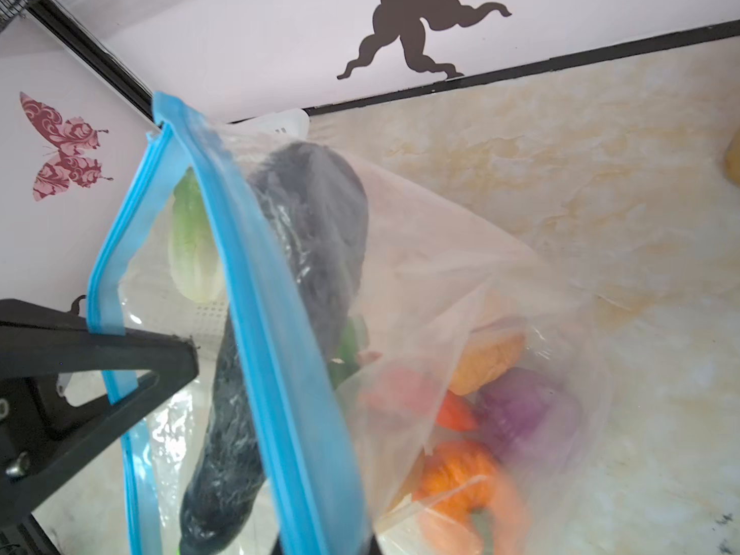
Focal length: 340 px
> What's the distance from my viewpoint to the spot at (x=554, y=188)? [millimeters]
375 mm.
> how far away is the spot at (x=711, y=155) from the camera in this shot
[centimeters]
33.5 cm.
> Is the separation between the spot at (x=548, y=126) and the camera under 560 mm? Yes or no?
Yes.
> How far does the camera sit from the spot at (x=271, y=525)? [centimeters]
33.1 cm.
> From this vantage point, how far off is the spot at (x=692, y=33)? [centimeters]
39.7 cm.
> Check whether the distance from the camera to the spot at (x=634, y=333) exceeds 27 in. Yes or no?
No.
